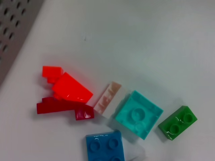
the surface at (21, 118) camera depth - 0.185m
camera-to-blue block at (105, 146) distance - 0.178m
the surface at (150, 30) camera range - 0.202m
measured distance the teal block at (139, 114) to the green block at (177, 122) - 0.036m
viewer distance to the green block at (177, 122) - 0.186m
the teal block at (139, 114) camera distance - 0.184m
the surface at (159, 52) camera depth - 0.200m
